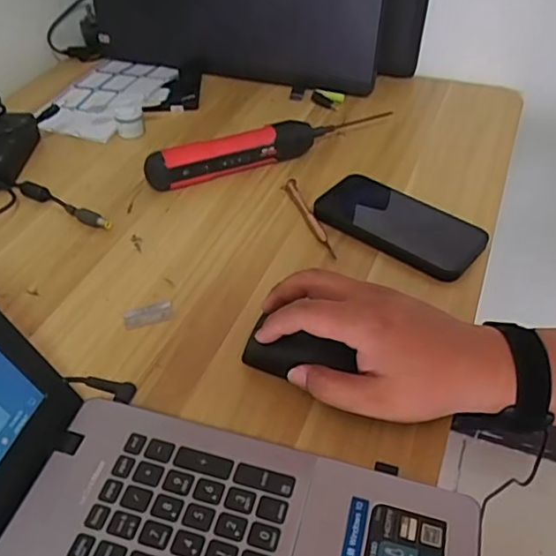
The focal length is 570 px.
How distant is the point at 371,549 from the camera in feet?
0.985

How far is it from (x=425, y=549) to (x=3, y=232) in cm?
44.3

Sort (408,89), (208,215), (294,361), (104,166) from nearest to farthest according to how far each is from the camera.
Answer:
1. (294,361)
2. (208,215)
3. (104,166)
4. (408,89)

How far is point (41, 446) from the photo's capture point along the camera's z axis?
337 mm

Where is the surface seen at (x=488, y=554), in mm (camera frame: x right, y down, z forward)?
(368, 484, 981)

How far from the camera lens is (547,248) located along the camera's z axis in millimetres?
808

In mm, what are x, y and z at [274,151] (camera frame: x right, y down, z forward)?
(-4, -126, 582)

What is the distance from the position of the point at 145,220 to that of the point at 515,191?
474 millimetres

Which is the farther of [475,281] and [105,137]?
[105,137]

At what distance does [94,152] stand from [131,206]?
0.407 feet

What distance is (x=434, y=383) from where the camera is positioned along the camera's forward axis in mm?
355

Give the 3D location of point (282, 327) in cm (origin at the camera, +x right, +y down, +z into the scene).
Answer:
(0.3, 3.4, 38.1)

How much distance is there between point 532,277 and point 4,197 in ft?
2.314

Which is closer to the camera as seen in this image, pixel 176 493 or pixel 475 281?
pixel 176 493

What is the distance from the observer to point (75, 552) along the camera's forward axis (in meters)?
0.295

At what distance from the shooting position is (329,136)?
63.0 centimetres

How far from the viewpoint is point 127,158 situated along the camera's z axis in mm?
616

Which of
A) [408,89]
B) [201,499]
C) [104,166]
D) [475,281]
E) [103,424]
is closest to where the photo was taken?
[201,499]

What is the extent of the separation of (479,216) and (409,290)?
24.4 centimetres

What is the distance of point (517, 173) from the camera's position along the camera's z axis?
71.3 cm

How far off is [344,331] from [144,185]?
0.299 m

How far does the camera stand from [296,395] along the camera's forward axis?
396 mm

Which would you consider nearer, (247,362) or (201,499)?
(201,499)
